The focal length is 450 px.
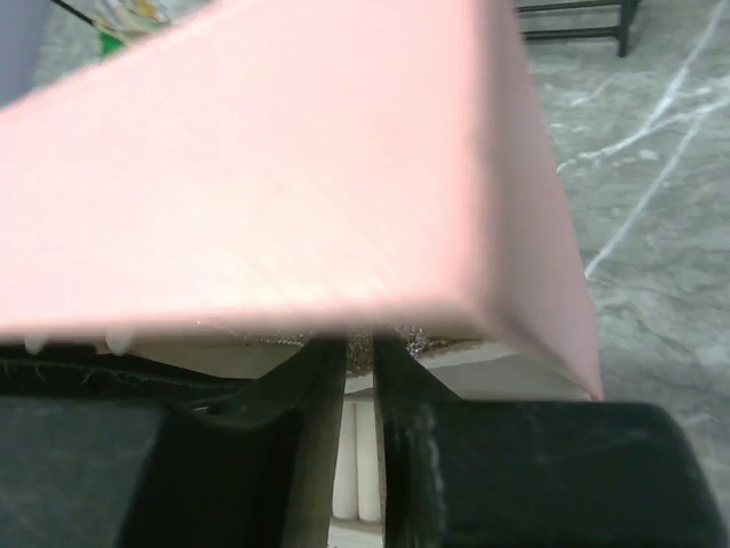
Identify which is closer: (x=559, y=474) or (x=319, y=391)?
(x=559, y=474)

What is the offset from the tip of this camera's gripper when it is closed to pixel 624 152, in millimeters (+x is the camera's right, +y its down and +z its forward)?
(142, -83, 94)

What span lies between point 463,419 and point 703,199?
0.253 meters

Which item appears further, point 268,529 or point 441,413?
point 268,529

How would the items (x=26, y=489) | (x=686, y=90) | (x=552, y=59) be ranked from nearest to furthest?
(x=26, y=489) < (x=686, y=90) < (x=552, y=59)

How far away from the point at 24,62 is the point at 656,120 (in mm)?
732

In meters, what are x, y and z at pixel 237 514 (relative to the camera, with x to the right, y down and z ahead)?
(-0.015, 0.027, 0.050)

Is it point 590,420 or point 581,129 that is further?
point 581,129

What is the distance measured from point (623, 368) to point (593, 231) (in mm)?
74

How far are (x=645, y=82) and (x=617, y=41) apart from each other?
30mm

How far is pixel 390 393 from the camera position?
0.271ft

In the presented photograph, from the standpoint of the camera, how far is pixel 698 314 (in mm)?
218

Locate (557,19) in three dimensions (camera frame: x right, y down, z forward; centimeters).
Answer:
(11.0, -15.1, 26.7)

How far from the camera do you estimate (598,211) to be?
0.805ft

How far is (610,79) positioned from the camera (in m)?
0.251

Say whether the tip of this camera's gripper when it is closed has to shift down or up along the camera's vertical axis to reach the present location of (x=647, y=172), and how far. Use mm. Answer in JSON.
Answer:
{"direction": "up", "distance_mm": 71}

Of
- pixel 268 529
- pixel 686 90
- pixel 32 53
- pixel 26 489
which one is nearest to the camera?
pixel 26 489

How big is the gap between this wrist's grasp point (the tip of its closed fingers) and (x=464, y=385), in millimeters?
67

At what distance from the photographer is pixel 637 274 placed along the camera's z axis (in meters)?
0.233

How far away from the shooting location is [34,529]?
0.029m

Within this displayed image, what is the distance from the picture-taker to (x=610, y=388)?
23.1 centimetres

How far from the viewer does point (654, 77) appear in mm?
241

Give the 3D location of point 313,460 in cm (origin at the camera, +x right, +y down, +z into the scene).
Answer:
(-1.1, 3.5, 8.3)

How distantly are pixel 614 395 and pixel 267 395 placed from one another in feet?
0.692

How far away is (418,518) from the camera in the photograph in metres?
0.039

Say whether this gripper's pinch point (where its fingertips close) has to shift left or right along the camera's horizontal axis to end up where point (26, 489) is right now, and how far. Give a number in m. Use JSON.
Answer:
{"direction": "left", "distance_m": 0.018}

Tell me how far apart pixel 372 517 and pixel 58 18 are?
0.685m
